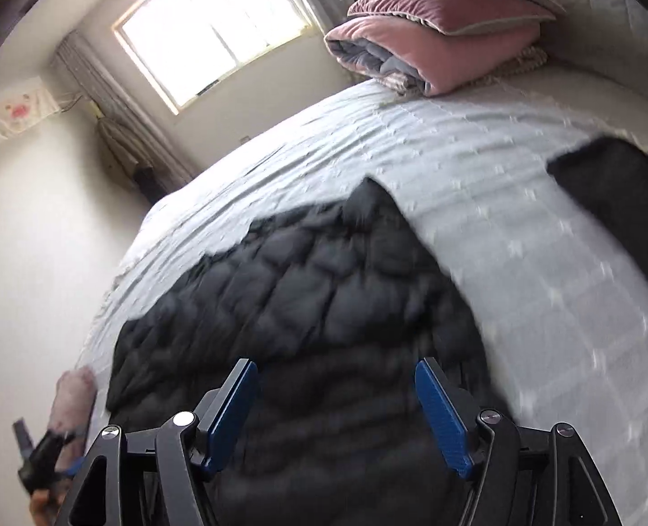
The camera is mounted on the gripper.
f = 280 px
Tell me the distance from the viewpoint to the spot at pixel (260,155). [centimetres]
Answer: 110.1
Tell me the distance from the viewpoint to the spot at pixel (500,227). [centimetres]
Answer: 28.2
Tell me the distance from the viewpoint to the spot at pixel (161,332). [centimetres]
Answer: 40.4
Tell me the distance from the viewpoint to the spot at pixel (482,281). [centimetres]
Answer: 25.0
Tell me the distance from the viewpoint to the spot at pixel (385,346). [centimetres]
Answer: 23.5
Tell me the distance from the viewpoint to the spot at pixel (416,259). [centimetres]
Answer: 28.8
